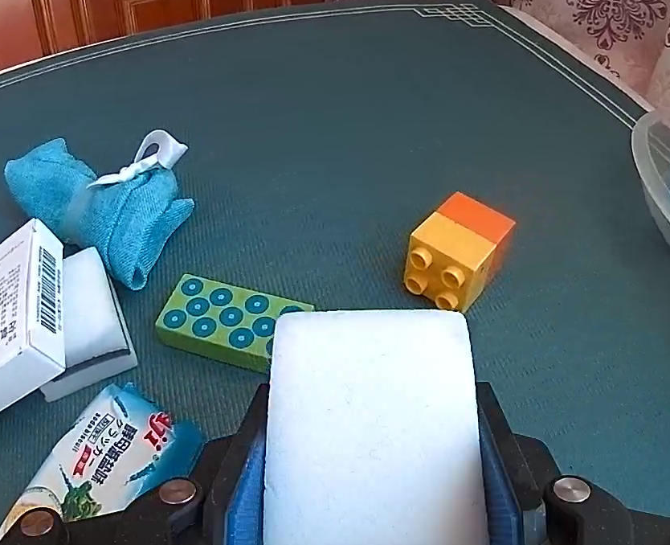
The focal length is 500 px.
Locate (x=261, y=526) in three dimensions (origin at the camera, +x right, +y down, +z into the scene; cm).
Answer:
(-1.6, 5.1, 8.9)

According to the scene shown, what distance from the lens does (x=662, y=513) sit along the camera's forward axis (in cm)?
14.3

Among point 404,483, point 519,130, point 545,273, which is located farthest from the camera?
point 519,130

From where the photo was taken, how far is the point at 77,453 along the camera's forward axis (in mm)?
145

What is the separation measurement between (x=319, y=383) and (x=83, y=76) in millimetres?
408

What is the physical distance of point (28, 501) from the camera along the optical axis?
5.16 inches

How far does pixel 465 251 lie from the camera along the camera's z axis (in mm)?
195

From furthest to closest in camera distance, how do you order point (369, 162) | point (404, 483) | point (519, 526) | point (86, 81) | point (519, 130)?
point (86, 81)
point (519, 130)
point (369, 162)
point (404, 483)
point (519, 526)

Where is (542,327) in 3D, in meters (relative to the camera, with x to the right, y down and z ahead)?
(0.092, 0.025, 0.206)

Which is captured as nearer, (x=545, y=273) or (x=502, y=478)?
(x=502, y=478)

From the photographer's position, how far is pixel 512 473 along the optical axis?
0.081m

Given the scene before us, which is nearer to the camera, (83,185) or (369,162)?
(83,185)

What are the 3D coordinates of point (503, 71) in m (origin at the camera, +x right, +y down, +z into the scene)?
(0.141, -0.171, 0.379)

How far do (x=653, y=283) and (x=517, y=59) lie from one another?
269 mm

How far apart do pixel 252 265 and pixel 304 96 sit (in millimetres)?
166

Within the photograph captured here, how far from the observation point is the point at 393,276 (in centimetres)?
22.7

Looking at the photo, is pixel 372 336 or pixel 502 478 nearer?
pixel 502 478

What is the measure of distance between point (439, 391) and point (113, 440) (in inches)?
4.43

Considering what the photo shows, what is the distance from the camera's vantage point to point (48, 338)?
5.88 inches

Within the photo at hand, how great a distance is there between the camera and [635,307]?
21.2 centimetres

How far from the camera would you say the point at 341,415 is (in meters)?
0.100

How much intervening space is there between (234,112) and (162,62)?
5.05 inches

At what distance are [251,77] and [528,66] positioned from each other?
24.3 cm
